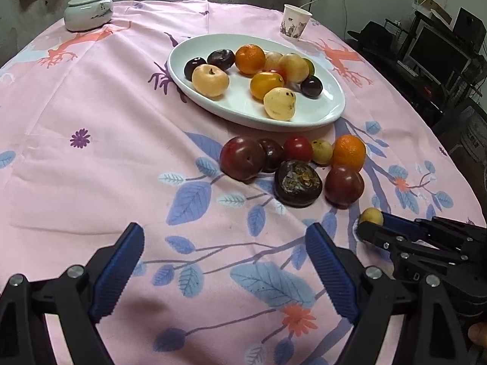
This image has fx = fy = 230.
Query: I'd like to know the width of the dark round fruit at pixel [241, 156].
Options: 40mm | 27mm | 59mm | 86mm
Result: 40mm
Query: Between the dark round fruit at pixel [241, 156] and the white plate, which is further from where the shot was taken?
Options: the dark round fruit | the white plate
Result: the white plate
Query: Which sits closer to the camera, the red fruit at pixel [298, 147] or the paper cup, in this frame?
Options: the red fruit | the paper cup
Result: the red fruit
